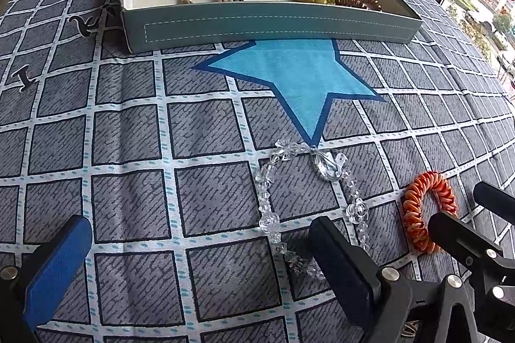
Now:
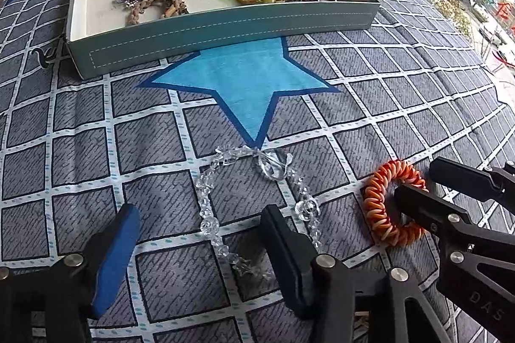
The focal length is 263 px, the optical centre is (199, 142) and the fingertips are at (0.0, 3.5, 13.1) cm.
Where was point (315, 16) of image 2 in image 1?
[363, 24]
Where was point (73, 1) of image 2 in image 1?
out of view
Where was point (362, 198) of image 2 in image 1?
[402, 206]
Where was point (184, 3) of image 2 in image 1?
out of view
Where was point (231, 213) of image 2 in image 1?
[288, 209]
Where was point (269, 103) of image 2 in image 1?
[324, 103]
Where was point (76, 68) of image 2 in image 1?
[126, 39]
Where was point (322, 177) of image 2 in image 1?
[371, 182]
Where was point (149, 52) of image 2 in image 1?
[206, 34]
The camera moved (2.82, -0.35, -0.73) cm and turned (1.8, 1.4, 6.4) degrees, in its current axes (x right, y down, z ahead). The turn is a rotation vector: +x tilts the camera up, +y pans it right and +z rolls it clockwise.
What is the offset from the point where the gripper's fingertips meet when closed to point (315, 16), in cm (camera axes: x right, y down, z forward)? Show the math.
Match in image 1: (363, 24)
Lens distortion: too large to triangulate
Depth by eye: about 19.1 cm
Right of the camera: about 9.9 cm
Down from the camera: about -10.8 cm
From the fingertips = (right, down, depth) - fingertips = (9.9, -10.8, 19.1) - (0.0, 3.5, 13.1) = (9.9, -14.3, 6.0) cm
Between the fingers? no
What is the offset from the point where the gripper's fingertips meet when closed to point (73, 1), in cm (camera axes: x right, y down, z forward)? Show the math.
Match in image 1: out of view, so can't triangulate
Depth by eye: about 19.1 cm
Right of the camera: about -11.3 cm
Down from the camera: about -12.6 cm
From the fingertips = (right, down, depth) - fingertips = (-11.3, -12.6, 19.1) - (0.0, 3.5, 13.1) = (-11.3, -16.1, 6.0) cm
Between the fingers? no
